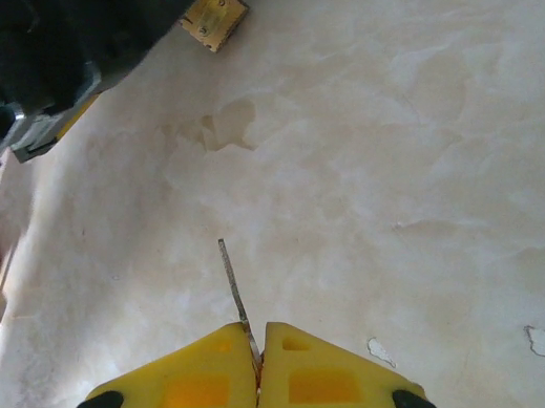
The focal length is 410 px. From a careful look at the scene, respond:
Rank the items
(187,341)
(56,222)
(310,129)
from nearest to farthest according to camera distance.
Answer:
1. (310,129)
2. (187,341)
3. (56,222)

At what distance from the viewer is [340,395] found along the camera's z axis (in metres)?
0.07

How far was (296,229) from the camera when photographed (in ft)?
0.59

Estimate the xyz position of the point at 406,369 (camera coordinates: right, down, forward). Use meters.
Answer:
(0.046, 0.057, 0.146)

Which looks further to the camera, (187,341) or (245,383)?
(187,341)

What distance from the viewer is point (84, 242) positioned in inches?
11.65

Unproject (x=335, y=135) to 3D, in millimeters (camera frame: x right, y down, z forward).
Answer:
(26, -29, 174)

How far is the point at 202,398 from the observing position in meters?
0.07

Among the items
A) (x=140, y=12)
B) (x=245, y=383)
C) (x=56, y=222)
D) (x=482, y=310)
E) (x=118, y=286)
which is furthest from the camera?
(x=56, y=222)

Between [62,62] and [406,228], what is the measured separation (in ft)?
0.41

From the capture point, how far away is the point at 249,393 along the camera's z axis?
6.4cm

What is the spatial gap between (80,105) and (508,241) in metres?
0.14

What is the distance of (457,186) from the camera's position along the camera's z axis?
0.468ft

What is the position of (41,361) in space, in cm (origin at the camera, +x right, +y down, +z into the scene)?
(-18.2, 12.4, 31.7)

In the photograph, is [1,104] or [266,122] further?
[266,122]

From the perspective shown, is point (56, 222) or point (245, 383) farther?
point (56, 222)

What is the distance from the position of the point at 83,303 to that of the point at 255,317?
161mm

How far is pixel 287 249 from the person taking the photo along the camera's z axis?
0.18 m

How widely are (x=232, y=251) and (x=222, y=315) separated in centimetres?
3.2

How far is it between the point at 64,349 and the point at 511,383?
28.5 cm

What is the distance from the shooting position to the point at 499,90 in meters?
0.14

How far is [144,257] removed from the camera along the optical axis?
24.8cm

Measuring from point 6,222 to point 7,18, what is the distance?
35.9 cm
